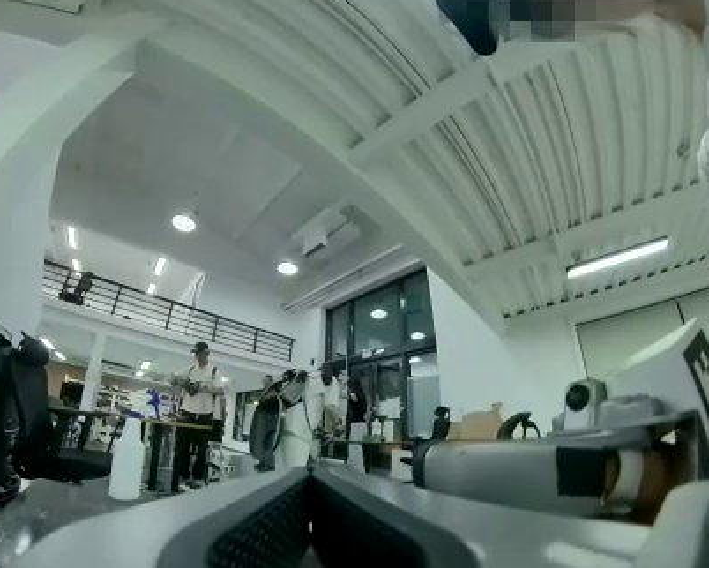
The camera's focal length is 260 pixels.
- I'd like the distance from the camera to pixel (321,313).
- 742 cm.
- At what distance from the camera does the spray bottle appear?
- 39 cm.
